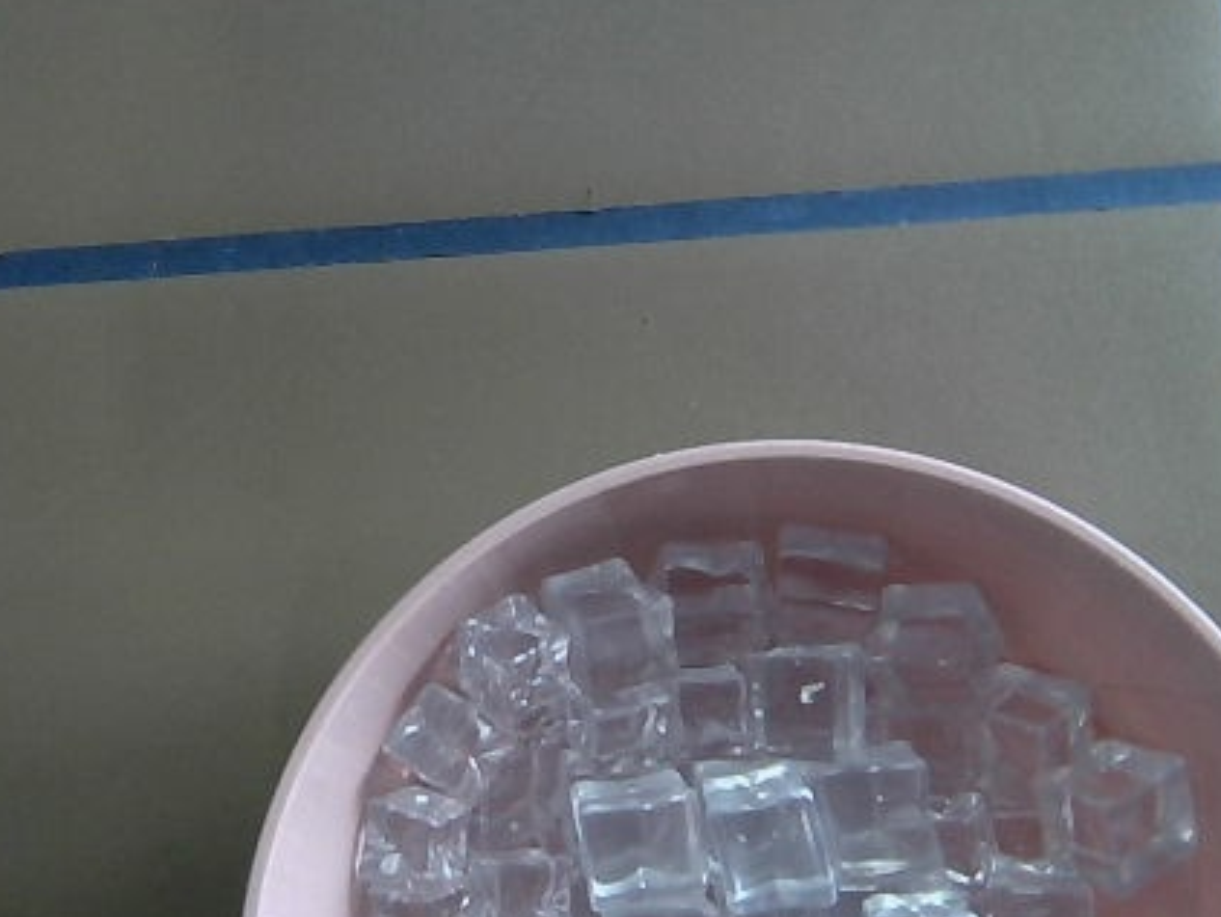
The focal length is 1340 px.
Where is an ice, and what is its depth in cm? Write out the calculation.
Location: (1118, 811)
Opposite edges: (1065, 849), (1187, 770)
Size in the image = sqrt((1187 - 1065)^2 + (849 - 770)^2) = 145 px
Actual size: about 2.9 cm
Depth = focal length * actual size / size in the image = 1340 * 2.9 / 145 = 26.8 cm
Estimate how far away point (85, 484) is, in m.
0.36
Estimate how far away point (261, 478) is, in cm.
35.6
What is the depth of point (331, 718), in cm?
25.0
